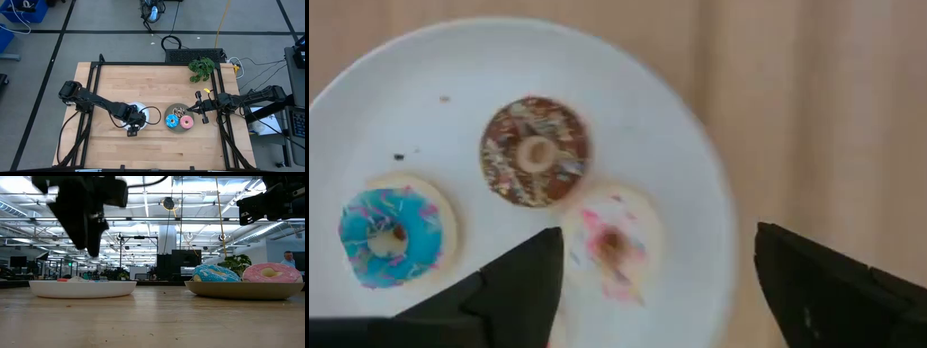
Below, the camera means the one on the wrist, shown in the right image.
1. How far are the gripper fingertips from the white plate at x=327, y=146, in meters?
0.152 m
